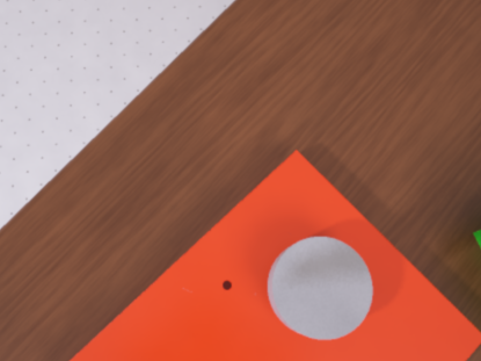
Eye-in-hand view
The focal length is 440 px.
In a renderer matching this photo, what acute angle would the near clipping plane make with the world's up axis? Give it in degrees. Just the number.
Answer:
75
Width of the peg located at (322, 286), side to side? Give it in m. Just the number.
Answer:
0.04
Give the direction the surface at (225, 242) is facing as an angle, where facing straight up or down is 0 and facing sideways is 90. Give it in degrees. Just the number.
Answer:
0
